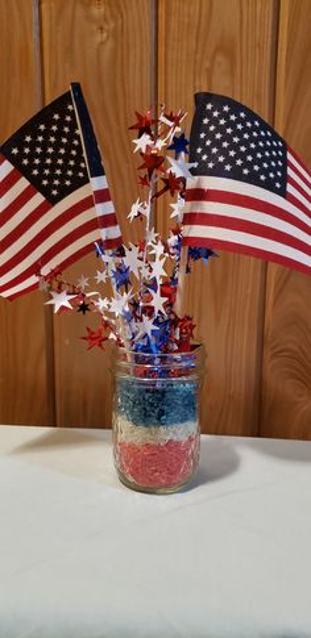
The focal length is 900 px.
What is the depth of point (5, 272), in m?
0.739
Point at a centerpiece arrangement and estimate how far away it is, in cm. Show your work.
Location: (146, 322)
Endpoints: (144, 115), (149, 491)
Size in the image = √((149 − 144)² + (491 − 115)²) = 376 px
Physical size ≈ 27.8 cm
Depth = focal length × physical size ÷ size in the image = 900 × 27.8 ÷ 376 = 66.5 cm
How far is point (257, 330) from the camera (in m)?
0.804
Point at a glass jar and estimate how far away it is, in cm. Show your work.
Location: (157, 418)
Endpoints: (153, 492), (160, 354)
Size in the image = √((160 − 153)² + (492 − 354)²) = 138 px
Physical size ≈ 10.2 cm
Depth = focal length × physical size ÷ size in the image = 900 × 10.2 ÷ 138 = 66.5 cm
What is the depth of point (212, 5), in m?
0.750
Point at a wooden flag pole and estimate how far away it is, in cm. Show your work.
Location: (181, 280)
Endpoints: (178, 316), (185, 246)
Size in the image = √((185 − 178)² + (316 − 246)²) = 70 px
Physical size ≈ 5.2 cm
Depth = focal length × physical size ÷ size in the image = 900 × 5.2 ÷ 70 = 66.9 cm
